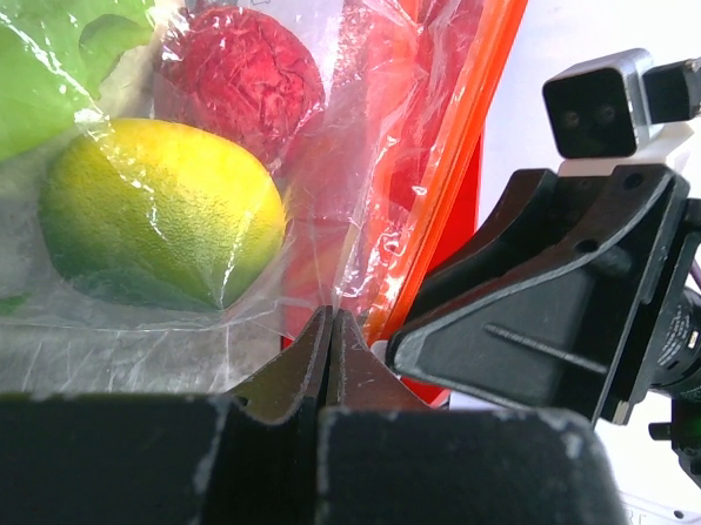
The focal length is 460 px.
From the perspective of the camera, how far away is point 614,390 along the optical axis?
168 millimetres

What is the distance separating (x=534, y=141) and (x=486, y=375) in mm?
710

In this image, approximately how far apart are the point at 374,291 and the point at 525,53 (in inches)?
31.19

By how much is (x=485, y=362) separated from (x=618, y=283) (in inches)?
2.29

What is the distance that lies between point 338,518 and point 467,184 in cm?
53.3

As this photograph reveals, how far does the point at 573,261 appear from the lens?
0.500ft

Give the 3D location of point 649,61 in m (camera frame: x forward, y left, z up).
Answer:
(0.186, -0.123, 0.083)

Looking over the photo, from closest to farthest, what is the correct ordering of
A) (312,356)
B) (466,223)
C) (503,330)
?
(312,356)
(503,330)
(466,223)

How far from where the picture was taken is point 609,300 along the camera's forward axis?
16.3 cm

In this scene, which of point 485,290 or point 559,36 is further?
point 559,36

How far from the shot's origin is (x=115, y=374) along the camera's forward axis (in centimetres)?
23.8

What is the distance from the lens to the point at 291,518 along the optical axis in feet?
0.209

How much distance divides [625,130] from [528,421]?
0.209 meters

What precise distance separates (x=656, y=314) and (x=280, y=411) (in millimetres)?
155

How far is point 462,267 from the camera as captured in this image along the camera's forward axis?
0.183m

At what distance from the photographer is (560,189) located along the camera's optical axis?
0.669 ft

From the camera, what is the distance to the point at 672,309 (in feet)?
0.552

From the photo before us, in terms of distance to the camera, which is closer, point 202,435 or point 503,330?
point 202,435

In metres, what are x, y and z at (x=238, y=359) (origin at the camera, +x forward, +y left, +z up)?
(0.319, 0.078, -0.068)

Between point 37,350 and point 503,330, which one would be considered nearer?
point 503,330

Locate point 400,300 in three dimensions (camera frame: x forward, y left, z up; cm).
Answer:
(15.9, -1.7, -1.3)

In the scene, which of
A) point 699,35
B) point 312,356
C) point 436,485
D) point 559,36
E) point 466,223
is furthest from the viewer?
point 559,36

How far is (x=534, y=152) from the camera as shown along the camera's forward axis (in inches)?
30.10
